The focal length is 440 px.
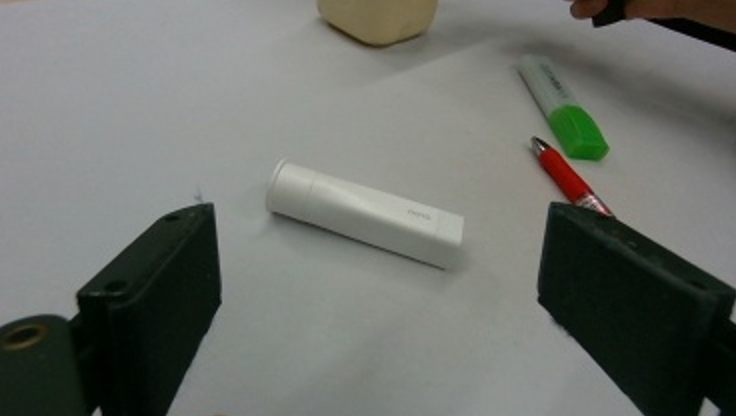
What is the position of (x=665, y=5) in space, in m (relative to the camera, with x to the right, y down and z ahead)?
(0.219, -0.150, 0.325)

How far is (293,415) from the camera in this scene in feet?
0.483

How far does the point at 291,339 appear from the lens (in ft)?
0.548

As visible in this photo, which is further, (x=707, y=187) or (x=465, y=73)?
(x=465, y=73)

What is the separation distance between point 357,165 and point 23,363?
0.203 m

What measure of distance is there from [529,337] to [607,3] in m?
0.291

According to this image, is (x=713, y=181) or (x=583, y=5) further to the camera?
(x=583, y=5)

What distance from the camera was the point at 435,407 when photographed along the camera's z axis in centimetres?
15.7

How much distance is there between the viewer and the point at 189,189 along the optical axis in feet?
0.698

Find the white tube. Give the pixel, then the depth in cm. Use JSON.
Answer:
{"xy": [365, 215], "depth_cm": 19.4}

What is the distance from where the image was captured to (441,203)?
235 mm

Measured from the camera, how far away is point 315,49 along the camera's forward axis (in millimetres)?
339

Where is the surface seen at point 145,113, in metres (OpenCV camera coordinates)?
(-0.134, -0.057, 0.251)

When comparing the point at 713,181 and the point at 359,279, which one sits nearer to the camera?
the point at 359,279

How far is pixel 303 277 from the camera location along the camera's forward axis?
188mm

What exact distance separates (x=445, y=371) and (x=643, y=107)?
0.298 meters

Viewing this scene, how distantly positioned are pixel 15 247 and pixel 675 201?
346 millimetres

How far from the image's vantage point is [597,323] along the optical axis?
0.086 metres
